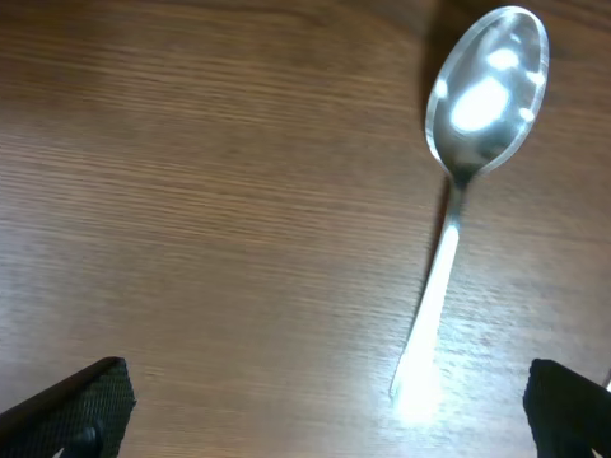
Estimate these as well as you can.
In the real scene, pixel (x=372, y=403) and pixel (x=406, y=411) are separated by 2.0 cm, point to point.
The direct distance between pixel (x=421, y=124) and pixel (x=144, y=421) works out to 21.5 cm.
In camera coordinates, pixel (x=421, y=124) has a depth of 17.3 cm.
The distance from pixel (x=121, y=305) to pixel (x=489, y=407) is 20.0 cm.
